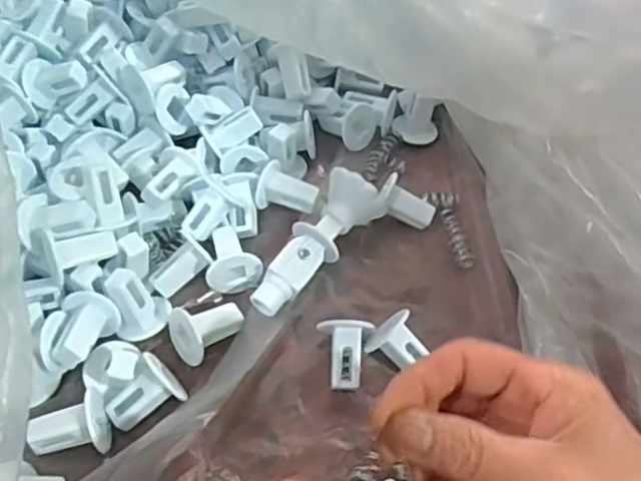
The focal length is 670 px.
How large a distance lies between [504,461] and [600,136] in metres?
0.20

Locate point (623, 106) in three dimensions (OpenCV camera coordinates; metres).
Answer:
(0.166, -0.073, 0.369)

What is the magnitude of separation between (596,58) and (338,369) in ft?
0.71

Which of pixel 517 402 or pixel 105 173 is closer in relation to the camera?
pixel 517 402

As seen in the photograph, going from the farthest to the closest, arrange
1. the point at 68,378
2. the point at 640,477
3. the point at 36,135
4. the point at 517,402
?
the point at 36,135
the point at 68,378
the point at 517,402
the point at 640,477

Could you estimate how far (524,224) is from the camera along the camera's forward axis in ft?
1.28

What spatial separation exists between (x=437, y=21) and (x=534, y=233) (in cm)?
13.2

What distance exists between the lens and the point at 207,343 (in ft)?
1.21

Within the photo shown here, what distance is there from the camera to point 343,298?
0.41 metres

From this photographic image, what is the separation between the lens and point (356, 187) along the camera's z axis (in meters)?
0.41

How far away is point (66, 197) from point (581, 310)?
0.30 m

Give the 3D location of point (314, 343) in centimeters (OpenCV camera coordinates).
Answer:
(-0.3, 6.1, 39.9)

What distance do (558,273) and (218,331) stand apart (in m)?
0.19

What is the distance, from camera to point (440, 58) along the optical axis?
1.238 ft

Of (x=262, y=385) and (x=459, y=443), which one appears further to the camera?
(x=262, y=385)

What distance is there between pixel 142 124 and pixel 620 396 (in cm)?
33.1

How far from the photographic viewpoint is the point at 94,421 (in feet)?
1.09

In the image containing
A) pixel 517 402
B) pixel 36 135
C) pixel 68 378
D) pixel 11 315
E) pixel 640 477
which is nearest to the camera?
pixel 640 477

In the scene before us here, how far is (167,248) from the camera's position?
0.41 m

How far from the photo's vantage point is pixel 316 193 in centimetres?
42.1

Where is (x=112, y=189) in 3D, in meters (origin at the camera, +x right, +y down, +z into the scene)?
(-0.118, -0.029, 0.383)

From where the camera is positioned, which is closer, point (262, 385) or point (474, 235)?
point (262, 385)

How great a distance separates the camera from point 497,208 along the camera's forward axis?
0.41m
